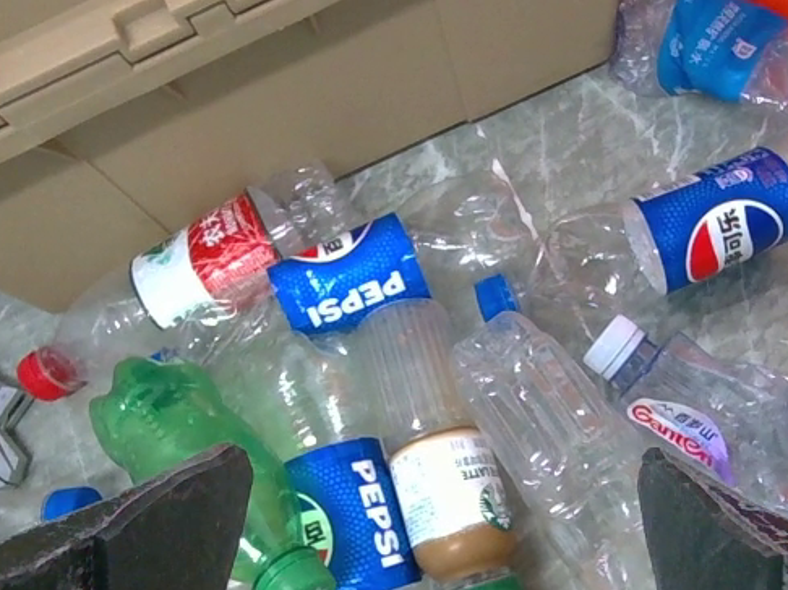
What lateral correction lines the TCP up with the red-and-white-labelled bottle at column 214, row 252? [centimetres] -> Probably 13.7 centimetres to the left.
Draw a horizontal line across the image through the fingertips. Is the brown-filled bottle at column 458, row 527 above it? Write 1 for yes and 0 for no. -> 0.
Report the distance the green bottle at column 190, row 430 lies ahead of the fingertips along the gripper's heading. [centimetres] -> 10.6 centimetres forward.
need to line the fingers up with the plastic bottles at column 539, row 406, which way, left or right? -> right
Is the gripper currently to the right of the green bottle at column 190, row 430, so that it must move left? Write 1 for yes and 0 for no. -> 1
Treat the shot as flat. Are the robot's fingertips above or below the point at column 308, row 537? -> In the shot, the robot's fingertips are above the point at column 308, row 537.
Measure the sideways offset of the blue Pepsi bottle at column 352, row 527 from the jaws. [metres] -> Maybe 0.051 metres to the left.
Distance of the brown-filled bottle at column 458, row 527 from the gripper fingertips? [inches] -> My estimate: 7.5 inches.
